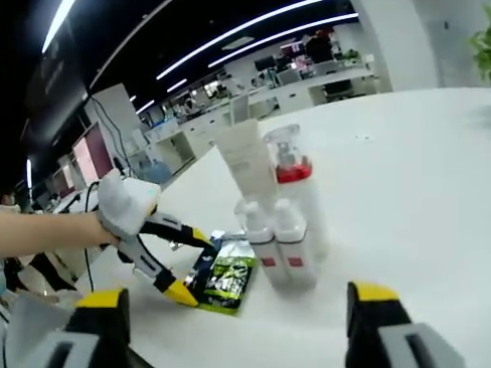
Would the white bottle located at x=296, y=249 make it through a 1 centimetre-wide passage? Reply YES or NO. NO
